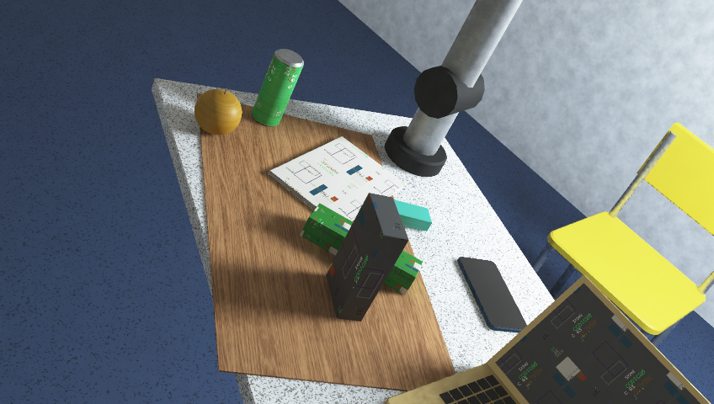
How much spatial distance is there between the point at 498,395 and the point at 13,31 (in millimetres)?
2592

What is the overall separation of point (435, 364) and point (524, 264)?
369mm

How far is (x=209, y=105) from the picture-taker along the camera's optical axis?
1.292 m

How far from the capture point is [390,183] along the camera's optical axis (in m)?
1.424

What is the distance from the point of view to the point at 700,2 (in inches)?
127.16

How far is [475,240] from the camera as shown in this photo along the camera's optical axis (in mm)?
1415

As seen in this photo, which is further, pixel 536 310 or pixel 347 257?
pixel 536 310

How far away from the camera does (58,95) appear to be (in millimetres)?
2833

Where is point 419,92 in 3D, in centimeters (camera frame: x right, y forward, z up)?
(11.3, 144.5, 19.7)

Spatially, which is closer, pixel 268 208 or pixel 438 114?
pixel 268 208

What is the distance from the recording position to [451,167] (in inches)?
62.40

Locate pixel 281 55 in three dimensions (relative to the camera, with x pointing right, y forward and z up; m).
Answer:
(-0.127, 1.358, 0.248)

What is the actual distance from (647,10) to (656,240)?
98.7cm

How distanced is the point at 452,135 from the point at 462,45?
245.2cm

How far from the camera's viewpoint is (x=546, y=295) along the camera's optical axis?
1.373 metres

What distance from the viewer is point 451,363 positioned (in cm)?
113.7

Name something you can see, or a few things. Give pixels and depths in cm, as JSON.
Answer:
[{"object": "can", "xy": [277, 87], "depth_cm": 137.4}, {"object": "phone", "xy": [492, 295], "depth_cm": 129.4}]

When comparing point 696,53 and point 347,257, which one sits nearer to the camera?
point 347,257
